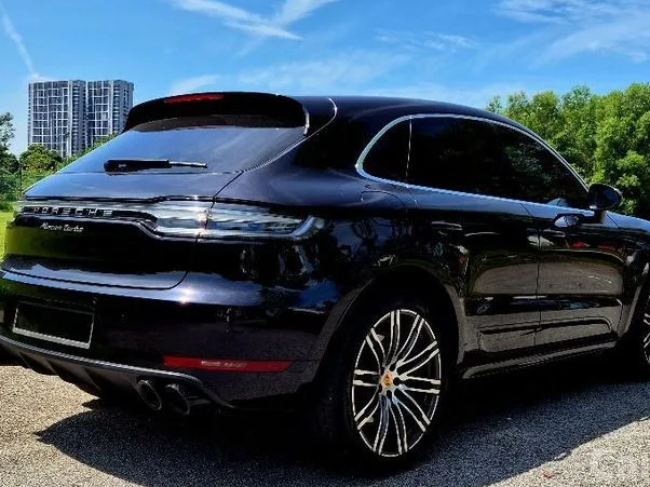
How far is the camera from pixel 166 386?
129 inches

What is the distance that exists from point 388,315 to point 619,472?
1356 millimetres

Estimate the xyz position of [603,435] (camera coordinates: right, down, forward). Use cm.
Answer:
(152, 105, 449)

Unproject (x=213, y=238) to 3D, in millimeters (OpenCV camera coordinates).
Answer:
(-443, -22, 3273)

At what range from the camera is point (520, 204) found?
181 inches

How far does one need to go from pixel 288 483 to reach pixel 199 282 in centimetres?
104

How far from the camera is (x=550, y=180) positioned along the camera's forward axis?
198 inches

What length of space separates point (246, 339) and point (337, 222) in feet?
2.02

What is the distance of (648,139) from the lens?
6839 cm

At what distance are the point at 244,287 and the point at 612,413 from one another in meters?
2.85

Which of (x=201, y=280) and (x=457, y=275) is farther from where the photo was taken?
(x=457, y=275)

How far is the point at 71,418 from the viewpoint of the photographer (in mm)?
4527

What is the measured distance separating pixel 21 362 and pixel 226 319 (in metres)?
1.25

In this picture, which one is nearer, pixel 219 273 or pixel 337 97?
pixel 219 273

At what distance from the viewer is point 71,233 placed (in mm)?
3633

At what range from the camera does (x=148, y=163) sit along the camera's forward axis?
146 inches

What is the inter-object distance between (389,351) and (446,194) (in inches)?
34.2

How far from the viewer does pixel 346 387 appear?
3510 mm

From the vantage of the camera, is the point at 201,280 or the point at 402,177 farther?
the point at 402,177

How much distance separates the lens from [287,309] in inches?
129

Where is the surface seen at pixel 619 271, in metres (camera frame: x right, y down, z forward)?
(1.98, 0.19, 5.50)
